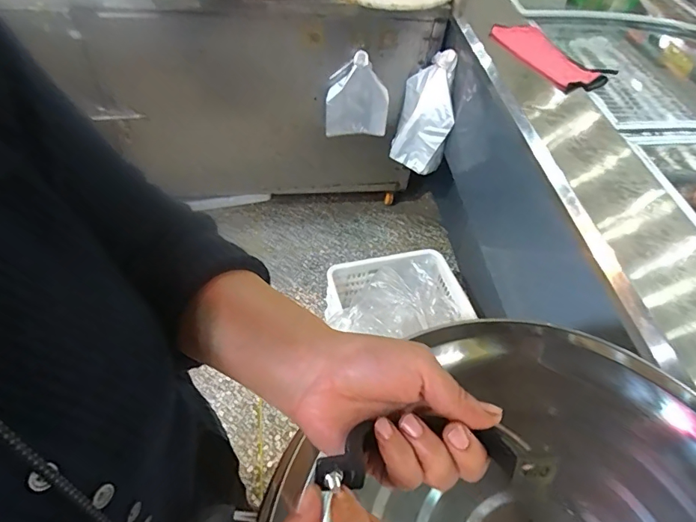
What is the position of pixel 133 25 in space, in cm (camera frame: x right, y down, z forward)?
(-64.0, -70.5, 137.3)

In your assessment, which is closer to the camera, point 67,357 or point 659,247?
point 67,357

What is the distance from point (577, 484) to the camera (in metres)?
0.398

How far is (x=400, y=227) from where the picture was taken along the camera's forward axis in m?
1.917

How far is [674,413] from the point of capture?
1.338ft

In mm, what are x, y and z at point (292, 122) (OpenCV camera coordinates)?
(-183, -463, 1533)

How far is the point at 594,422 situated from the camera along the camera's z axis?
417mm

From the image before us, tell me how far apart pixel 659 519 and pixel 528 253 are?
112.1 cm

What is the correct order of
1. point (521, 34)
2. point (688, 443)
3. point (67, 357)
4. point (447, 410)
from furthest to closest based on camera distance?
point (521, 34) → point (688, 443) → point (447, 410) → point (67, 357)

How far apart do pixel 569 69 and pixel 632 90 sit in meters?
0.792

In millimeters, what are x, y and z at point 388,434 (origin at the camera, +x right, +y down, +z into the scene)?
(21, 88, 234)

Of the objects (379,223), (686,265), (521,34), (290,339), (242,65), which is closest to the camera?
(290,339)

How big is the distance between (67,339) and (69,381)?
2.0cm

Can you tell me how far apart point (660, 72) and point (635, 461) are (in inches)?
73.94

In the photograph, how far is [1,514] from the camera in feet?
0.611

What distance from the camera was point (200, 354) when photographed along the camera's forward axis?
0.309 m

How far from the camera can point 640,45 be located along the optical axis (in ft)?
6.055

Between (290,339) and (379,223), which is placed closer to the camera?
(290,339)

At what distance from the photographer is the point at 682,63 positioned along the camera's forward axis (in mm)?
1766

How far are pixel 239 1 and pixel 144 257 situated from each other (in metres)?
1.293

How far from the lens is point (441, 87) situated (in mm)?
1356

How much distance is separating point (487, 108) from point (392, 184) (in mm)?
580

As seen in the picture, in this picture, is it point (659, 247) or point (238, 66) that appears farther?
point (238, 66)
